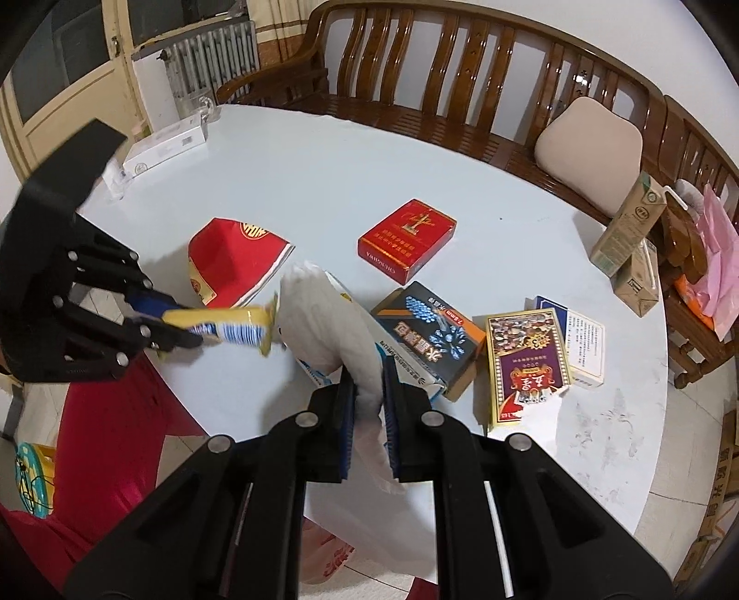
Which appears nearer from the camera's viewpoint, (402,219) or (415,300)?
(415,300)

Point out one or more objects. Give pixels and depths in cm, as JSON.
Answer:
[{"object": "wooden bench", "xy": [462, 69], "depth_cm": 84.8}, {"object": "gold-and-purple box", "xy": [526, 365], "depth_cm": 16.8}, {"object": "crumpled white tissue", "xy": [323, 323], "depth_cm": 10.3}]

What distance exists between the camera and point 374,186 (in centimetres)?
33.5

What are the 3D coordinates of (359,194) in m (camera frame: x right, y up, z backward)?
(-0.012, 0.121, -0.325)

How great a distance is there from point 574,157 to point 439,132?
53.0 cm

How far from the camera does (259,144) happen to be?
41.2 cm

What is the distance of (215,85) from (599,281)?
1.464 metres

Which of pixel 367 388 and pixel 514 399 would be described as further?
pixel 514 399

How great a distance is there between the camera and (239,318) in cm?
15.6

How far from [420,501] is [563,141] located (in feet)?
3.527

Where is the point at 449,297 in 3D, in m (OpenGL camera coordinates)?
(0.070, -0.001, -0.244)

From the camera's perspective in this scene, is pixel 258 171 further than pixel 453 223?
Yes

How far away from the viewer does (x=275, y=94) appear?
107.0cm

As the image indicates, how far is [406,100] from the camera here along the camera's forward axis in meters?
1.090

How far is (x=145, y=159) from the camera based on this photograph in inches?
15.06

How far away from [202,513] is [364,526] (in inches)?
6.06

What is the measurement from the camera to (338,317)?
102 mm

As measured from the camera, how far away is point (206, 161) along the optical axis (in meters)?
0.392
